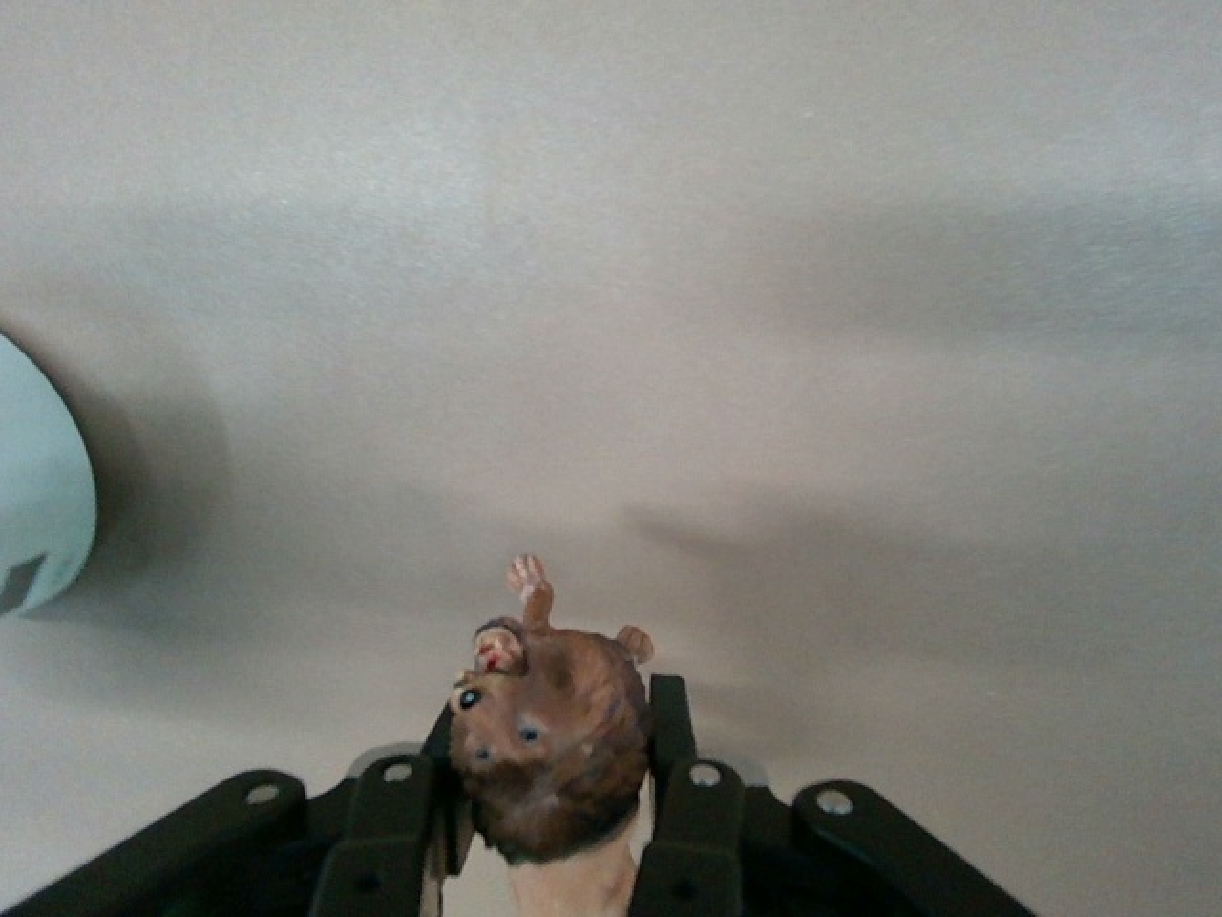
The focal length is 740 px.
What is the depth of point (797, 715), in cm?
23.2
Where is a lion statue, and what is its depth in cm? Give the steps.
Pixel: (552, 728)
Edge pixels: (450, 734), (647, 739)
Apparent size = √((647 - 450)² + (739 - 734)²) = 197 px
Real size ≈ 3.2 cm
Depth = focal length · real size / apparent size = 740 · 3.2 / 197 = 12.0 cm
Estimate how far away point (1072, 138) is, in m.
0.17
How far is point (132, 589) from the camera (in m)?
0.26
